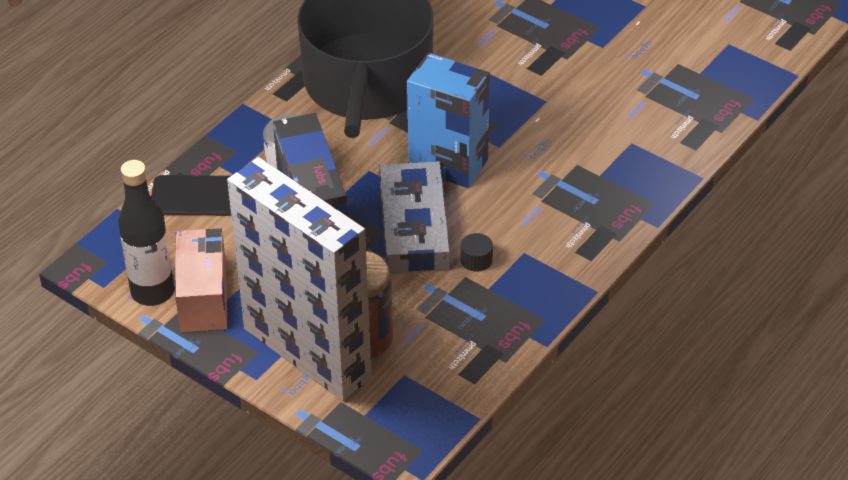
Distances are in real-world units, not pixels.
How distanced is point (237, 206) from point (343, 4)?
63.6 centimetres

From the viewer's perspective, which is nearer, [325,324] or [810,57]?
[325,324]

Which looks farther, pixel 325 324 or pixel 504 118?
pixel 504 118

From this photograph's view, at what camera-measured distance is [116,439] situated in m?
3.47

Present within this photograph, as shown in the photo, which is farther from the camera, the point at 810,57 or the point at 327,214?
the point at 810,57

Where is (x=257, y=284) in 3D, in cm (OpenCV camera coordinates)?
(-21.4, 5.7, 256.9)

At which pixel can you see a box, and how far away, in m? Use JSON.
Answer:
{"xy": [449, 118], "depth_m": 2.767}

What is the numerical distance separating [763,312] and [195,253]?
1358 mm

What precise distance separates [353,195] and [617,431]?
86.1 cm

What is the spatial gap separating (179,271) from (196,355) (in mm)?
113

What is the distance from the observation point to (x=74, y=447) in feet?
11.34

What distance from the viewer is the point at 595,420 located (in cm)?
348.7

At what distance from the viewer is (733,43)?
10.039 ft

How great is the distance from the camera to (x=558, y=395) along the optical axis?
3526mm

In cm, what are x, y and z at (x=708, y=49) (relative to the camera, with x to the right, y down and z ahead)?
(43.4, -29.1, 305.1)

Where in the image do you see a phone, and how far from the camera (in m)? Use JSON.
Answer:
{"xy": [192, 195], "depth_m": 2.833}

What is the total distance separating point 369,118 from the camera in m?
2.95

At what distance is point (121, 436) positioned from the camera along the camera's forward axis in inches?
136.69

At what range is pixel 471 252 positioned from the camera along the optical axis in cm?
272.1
